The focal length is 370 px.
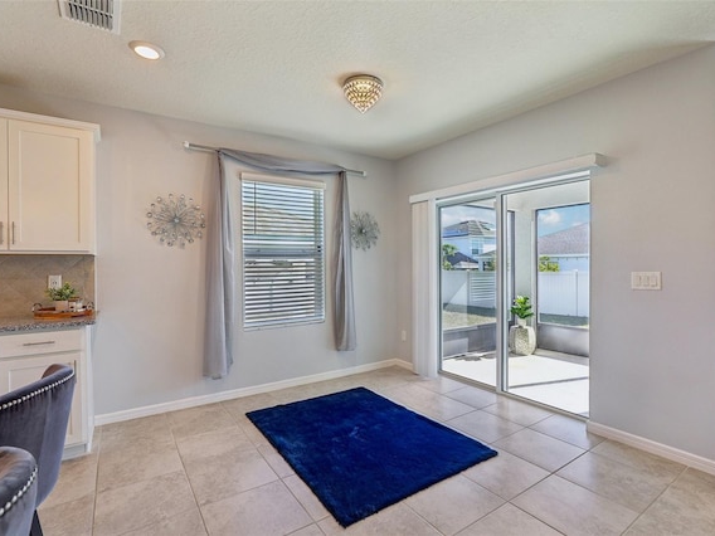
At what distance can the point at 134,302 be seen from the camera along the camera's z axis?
10.5 ft

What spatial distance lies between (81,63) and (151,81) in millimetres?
401

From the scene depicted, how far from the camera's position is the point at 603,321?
8.98 ft

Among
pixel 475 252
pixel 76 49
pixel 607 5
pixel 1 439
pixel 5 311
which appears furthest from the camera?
pixel 475 252

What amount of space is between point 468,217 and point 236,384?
2966 millimetres

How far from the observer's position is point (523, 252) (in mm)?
3549

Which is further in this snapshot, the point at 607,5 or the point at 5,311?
the point at 5,311

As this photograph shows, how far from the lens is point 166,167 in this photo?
3.34m

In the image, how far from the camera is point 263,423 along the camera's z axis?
3.04 m

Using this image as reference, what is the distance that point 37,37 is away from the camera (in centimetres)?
219

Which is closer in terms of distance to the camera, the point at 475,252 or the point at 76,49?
the point at 76,49

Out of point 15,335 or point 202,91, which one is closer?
point 15,335

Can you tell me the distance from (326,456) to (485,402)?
168 cm

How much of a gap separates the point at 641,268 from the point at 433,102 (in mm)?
1980

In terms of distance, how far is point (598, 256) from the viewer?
2760mm

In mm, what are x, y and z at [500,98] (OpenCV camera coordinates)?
(1153, -1364, 2958)

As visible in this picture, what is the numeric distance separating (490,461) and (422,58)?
2653mm

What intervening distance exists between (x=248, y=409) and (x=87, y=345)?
4.52 feet

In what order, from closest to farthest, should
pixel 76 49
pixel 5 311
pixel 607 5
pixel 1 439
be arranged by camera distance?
pixel 1 439 → pixel 607 5 → pixel 76 49 → pixel 5 311

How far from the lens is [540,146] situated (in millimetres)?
3114

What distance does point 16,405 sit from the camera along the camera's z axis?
125 cm

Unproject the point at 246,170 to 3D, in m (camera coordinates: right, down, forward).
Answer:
(-1.09, -0.97, 3.69)

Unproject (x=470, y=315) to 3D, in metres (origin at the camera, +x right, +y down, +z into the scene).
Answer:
(1.25, 0.52, 4.06)
